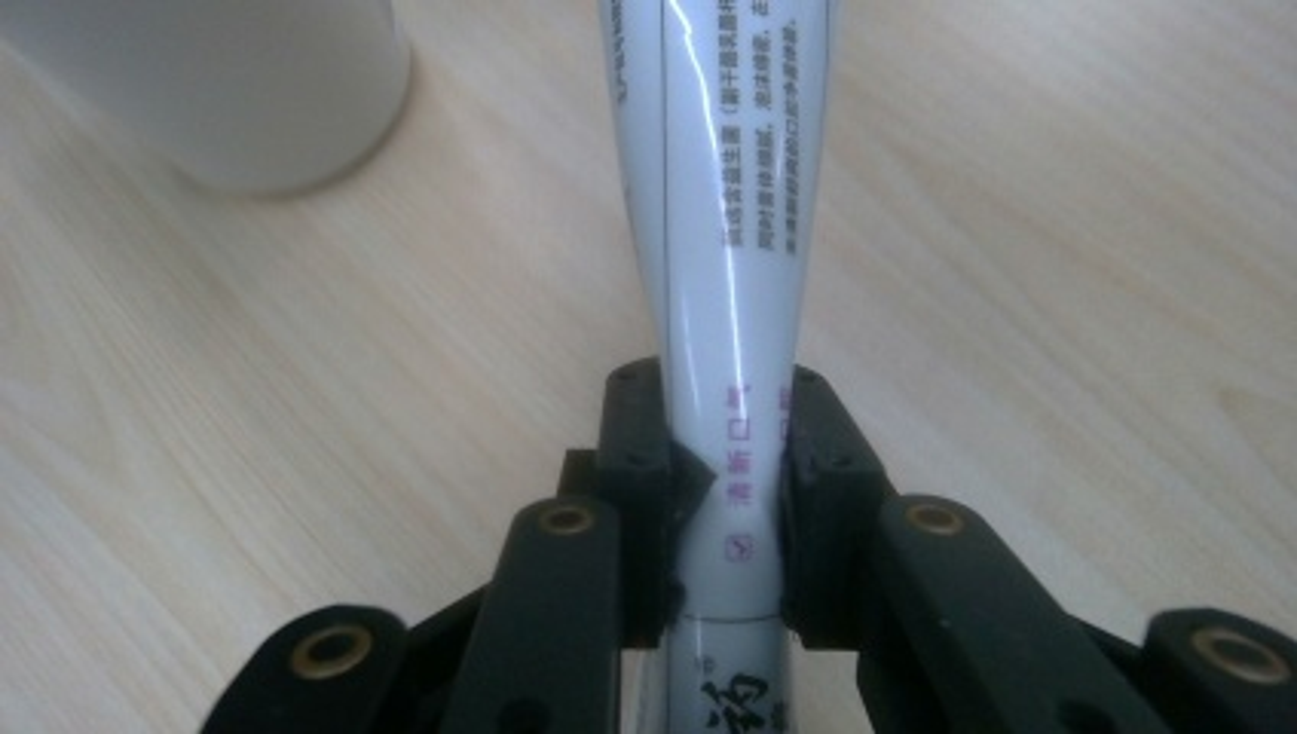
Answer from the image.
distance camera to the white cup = 14.0 centimetres
